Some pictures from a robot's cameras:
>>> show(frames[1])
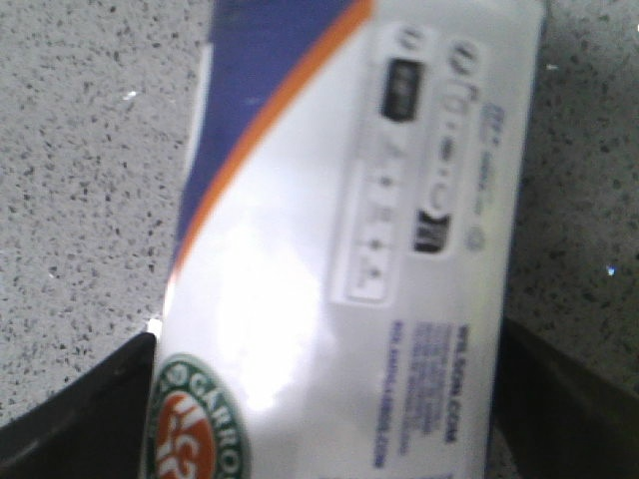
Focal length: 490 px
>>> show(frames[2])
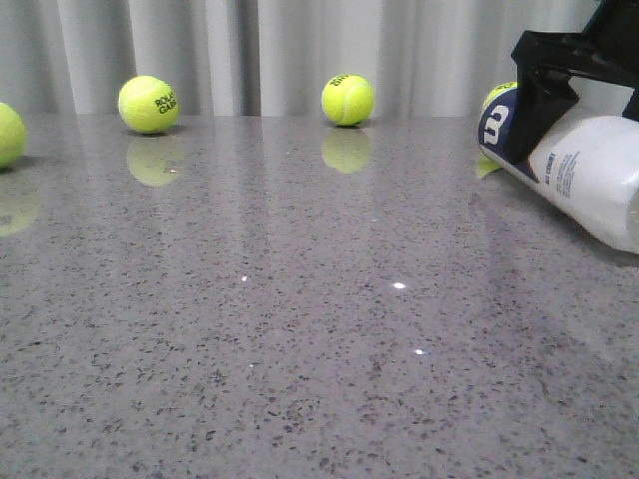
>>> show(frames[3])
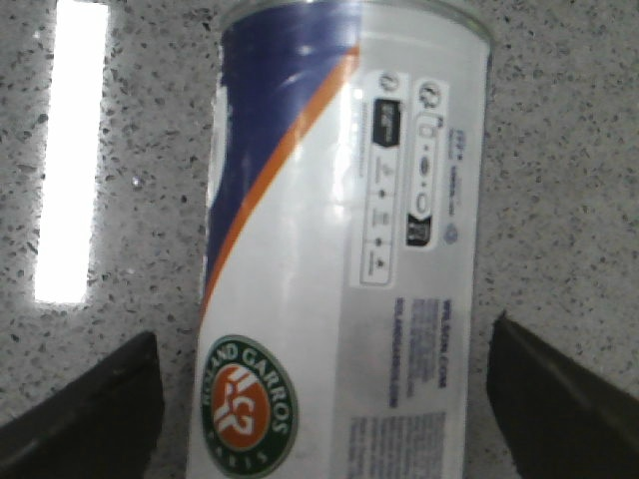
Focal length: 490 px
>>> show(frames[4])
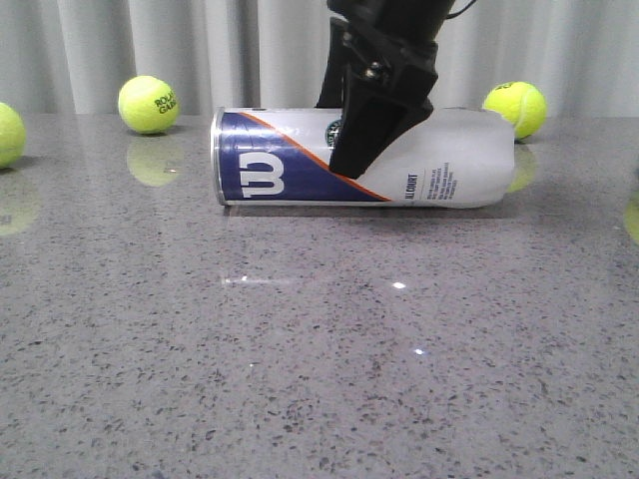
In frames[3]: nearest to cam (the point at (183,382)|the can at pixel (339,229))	can at pixel (339,229)
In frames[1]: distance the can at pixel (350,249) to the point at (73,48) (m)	0.149
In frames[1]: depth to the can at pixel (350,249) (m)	0.075
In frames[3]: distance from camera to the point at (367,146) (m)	0.096
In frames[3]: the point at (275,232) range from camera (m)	0.097
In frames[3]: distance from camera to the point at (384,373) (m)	0.096
